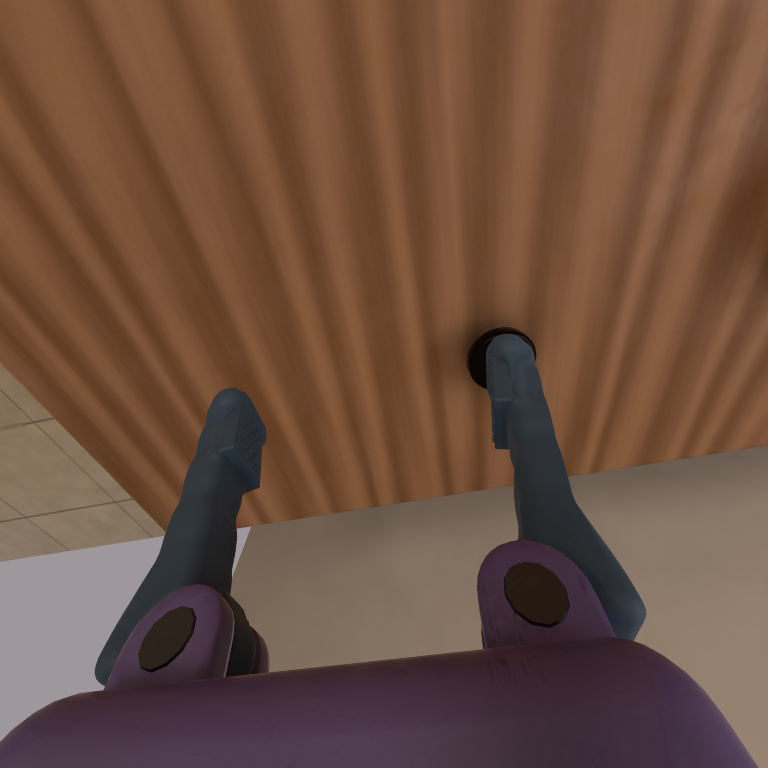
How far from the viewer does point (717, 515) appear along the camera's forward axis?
86.4cm

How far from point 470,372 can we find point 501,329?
0.045m

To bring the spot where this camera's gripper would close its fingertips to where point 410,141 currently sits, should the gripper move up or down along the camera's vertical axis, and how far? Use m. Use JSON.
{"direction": "up", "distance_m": 0.174}

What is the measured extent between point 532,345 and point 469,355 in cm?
5.3

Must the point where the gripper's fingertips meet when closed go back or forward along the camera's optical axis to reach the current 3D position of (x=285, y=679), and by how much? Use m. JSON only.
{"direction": "back", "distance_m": 0.097}

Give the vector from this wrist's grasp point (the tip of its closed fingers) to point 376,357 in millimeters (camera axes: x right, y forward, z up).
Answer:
(-1, 169, 29)

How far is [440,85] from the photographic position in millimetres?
202

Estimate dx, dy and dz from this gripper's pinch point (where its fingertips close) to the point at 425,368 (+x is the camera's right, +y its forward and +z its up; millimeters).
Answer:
(49, 177, 18)

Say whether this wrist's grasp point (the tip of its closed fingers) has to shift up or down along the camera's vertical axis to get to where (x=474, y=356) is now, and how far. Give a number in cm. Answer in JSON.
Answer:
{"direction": "up", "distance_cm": 2.6}

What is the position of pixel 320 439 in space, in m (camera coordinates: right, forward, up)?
(-0.075, 0.358, -0.065)

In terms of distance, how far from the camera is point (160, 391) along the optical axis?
319 millimetres

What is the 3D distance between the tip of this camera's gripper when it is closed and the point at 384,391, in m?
0.190

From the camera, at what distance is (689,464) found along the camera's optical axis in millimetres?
1009

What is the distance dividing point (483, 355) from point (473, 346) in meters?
0.012

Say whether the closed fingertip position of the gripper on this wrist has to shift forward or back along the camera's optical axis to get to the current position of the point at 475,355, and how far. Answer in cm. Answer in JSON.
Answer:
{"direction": "forward", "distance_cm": 13.1}

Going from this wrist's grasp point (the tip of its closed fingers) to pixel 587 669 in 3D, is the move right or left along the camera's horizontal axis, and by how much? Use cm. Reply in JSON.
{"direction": "right", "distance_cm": 2.8}

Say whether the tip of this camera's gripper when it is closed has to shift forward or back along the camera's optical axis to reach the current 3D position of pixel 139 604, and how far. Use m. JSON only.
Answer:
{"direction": "back", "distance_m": 0.073}

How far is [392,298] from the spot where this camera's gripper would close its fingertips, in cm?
16.0

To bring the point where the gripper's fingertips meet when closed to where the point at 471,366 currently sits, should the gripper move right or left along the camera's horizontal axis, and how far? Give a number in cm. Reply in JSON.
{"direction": "right", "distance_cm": 8.5}

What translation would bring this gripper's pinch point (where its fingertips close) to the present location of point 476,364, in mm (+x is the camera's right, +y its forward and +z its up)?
(89, 135, 19)
